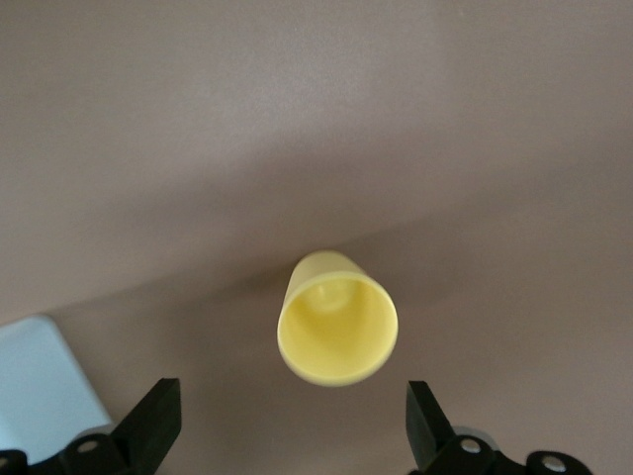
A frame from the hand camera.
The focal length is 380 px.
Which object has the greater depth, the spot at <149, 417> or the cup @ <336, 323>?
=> the cup @ <336, 323>
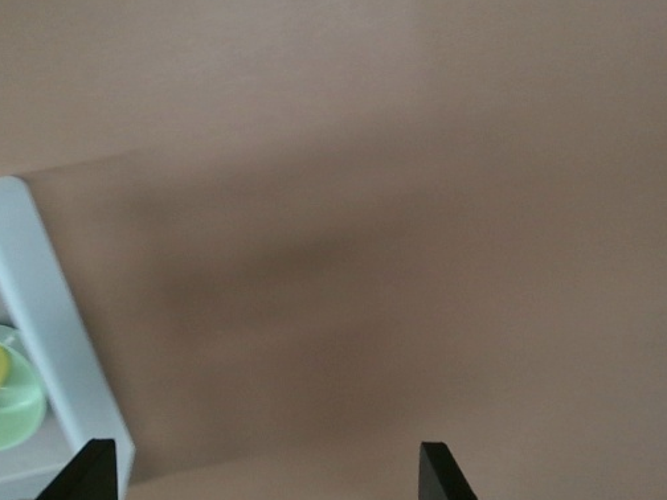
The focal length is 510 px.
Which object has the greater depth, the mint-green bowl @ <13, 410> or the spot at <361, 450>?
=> the spot at <361, 450>
